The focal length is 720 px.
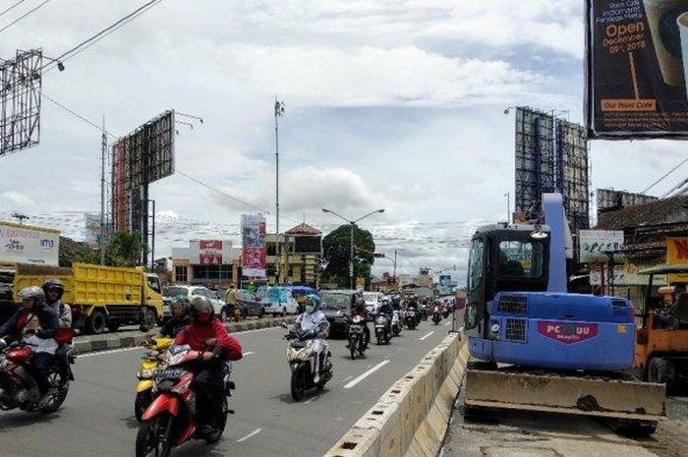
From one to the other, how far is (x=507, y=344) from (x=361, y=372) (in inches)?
222

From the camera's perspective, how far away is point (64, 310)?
9.97 m

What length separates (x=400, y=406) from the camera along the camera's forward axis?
18.6 feet

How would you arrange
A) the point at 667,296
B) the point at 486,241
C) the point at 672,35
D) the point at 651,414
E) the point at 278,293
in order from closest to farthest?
the point at 651,414, the point at 486,241, the point at 672,35, the point at 667,296, the point at 278,293

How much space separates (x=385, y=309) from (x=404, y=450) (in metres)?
17.8

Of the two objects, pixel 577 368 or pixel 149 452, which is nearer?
pixel 149 452

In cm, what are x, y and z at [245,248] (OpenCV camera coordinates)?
(-829, 165, 6047)

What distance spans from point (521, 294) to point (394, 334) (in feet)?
59.6

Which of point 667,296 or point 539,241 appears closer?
point 539,241

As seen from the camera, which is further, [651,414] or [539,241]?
[539,241]

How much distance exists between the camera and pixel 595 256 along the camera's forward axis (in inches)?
702

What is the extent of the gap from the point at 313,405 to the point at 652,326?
7.14 m

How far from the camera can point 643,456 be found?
784 centimetres

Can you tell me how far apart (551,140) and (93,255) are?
35.8m

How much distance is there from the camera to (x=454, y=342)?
14859 millimetres

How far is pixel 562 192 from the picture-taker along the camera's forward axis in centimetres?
4734

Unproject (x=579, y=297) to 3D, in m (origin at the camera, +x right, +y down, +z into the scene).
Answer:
(3.06, 0.89, 9.36)

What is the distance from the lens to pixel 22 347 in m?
8.34

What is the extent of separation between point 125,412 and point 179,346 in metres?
3.01

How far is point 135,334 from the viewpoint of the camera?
23641 mm

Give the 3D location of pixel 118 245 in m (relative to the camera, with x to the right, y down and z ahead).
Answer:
(-17.09, 1.27, 54.59)

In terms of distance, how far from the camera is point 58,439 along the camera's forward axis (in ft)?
24.8

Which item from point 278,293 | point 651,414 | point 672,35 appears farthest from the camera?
point 278,293
